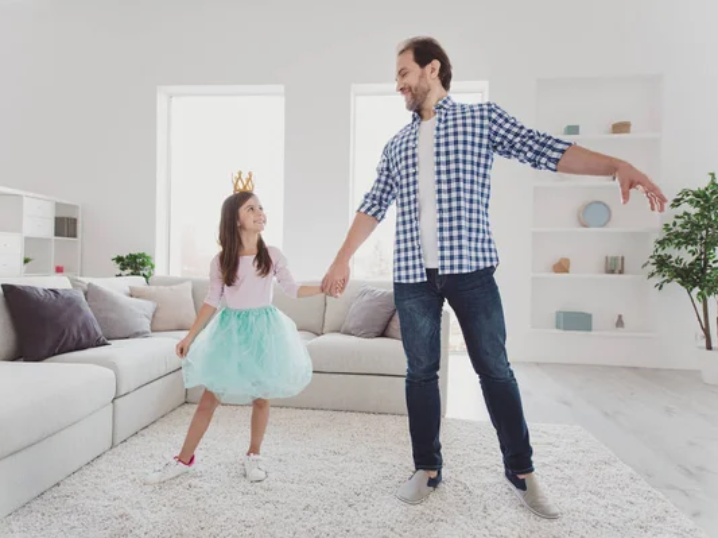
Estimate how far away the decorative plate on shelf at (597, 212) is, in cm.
485.5
